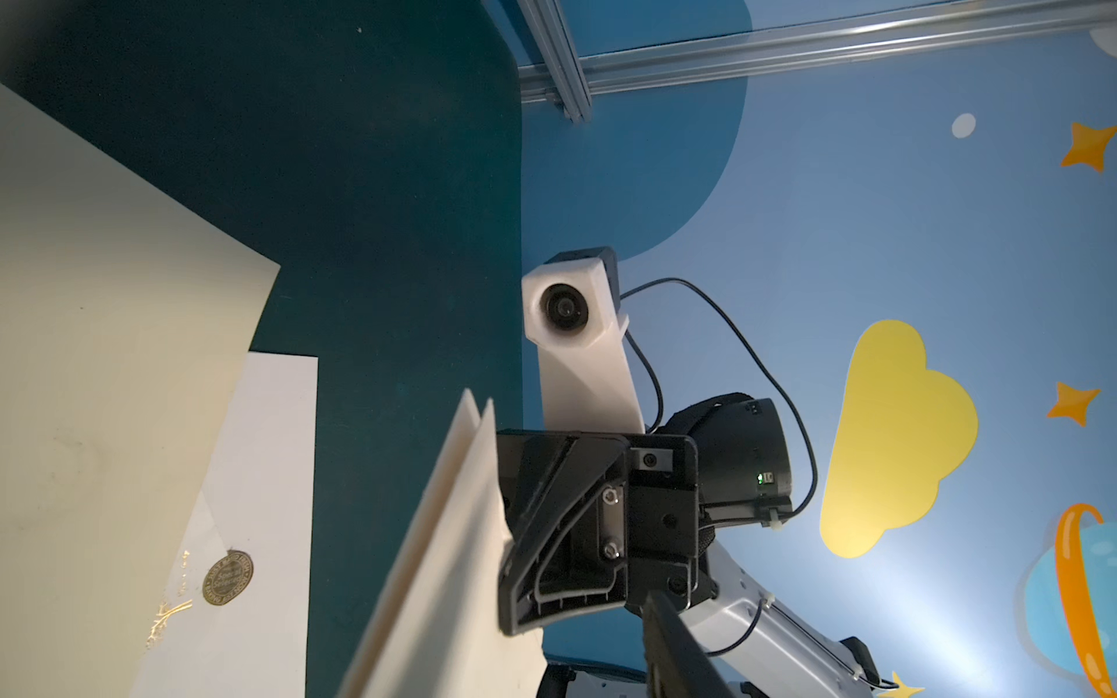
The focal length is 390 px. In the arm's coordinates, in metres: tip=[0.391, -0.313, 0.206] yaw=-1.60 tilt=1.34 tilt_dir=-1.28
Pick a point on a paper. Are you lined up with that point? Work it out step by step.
Paper: at (134, 294)
Going straight down, the gripper lands at: (45, 506)
Offset right in the image: about 0.034 m
Offset up in the image: about 0.071 m
Image right, in the arm's axes = (cos(yaw), sin(yaw)) = (cos(-1.60), sin(-1.60)) = (-0.029, -1.000)
Image up, in the arm's axes = (-sin(yaw), cos(yaw)) = (1.000, -0.029)
Move = offset right * image right + offset up * image up = 0.034 * (-0.029, -1.000) + 0.071 * (1.000, -0.029) = (0.070, -0.036) m
Goal = tip + move = (0.391, -0.313) + (0.070, -0.036) = (0.461, -0.349) m
Length of the move = sqrt(0.070^2 + (-0.036)^2) = 0.079 m
Lined up (within 0.02 m)? 0.079 >= 0.02, so no
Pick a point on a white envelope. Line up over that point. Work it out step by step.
White envelope: at (234, 648)
Going straight down, the gripper lands at: (45, 506)
Offset right in the image: about 0.054 m
Offset up in the image: about -0.103 m
Image right, in the arm's axes = (cos(yaw), sin(yaw)) = (cos(-1.60), sin(-1.60)) = (-0.029, -1.000)
Image up, in the arm's axes = (-sin(yaw), cos(yaw)) = (1.000, -0.029)
Move = offset right * image right + offset up * image up = 0.054 * (-0.029, -1.000) + (-0.103) * (1.000, -0.029) = (-0.105, -0.051) m
Goal = tip + move = (0.391, -0.313) + (-0.105, -0.051) = (0.286, -0.364) m
Length of the move = sqrt((-0.105)^2 + (-0.051)^2) = 0.117 m
Lined up to begin with (within 0.02 m)? 0.117 >= 0.02, so no
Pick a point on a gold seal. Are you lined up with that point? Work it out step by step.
Gold seal: at (230, 575)
Going straight down, the gripper lands at: (45, 506)
Offset right in the image: about 0.057 m
Offset up in the image: about -0.064 m
Image right, in the arm's axes = (cos(yaw), sin(yaw)) = (cos(-1.60), sin(-1.60)) = (-0.029, -1.000)
Image up, in the arm's axes = (-sin(yaw), cos(yaw)) = (1.000, -0.029)
Move = offset right * image right + offset up * image up = 0.057 * (-0.029, -1.000) + (-0.064) * (1.000, -0.029) = (-0.066, -0.055) m
Goal = tip + move = (0.391, -0.313) + (-0.066, -0.055) = (0.325, -0.368) m
Length of the move = sqrt((-0.066)^2 + (-0.055)^2) = 0.086 m
Lined up (within 0.02 m)? 0.086 >= 0.02, so no
